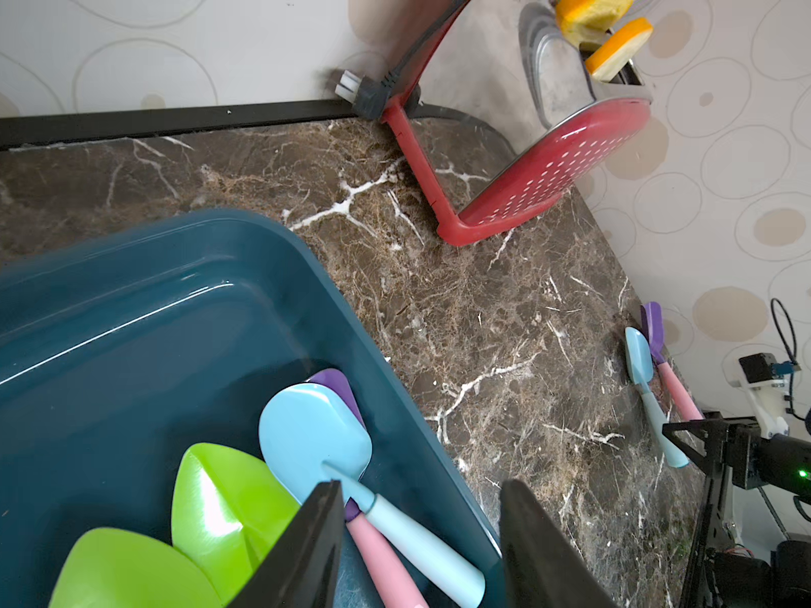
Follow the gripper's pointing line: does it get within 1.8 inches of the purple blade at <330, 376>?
No.
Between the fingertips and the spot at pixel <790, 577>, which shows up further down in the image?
The spot at pixel <790, 577>.
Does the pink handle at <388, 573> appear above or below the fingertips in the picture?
Below.
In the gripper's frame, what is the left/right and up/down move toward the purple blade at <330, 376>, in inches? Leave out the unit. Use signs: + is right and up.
-2.7, -3.0
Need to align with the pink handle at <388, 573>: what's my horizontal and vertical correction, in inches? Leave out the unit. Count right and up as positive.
-0.9, -7.1
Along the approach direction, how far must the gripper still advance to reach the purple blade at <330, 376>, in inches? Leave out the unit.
5.7
